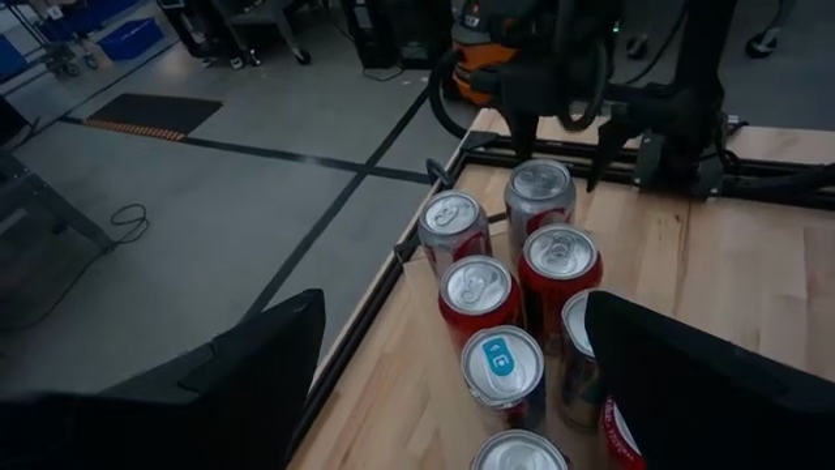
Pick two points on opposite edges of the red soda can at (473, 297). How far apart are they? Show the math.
Real size ≈ 6.1 cm
Edges: (441, 313), (513, 279)
Size in the image = √((513 - 441)² + (313 - 279)²) = 80 px
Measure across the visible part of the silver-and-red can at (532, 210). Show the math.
Real size ≈ 5.9 cm
Edges: (507, 213), (574, 206)
Size in the image = √((574 - 507)² + (213 - 206)²) = 67 px
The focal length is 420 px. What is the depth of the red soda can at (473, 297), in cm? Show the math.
Distance from the camera = focal length × real size / size in the image = 420 × 6.1 / 80 = 32.0 cm
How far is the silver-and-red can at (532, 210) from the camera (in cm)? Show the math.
Distance from the camera = focal length × real size / size in the image = 420 × 5.9 / 67 = 37.0 cm
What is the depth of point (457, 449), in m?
0.498
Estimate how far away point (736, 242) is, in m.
0.595
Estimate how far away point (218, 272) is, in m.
2.011
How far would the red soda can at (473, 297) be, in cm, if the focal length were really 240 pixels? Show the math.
Distance from the camera = focal length × real size / size in the image = 240 × 6.1 / 80 = 18.3 cm
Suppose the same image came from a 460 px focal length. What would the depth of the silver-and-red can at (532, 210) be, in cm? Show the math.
Distance from the camera = focal length × real size / size in the image = 460 × 5.9 / 67 = 40.5 cm
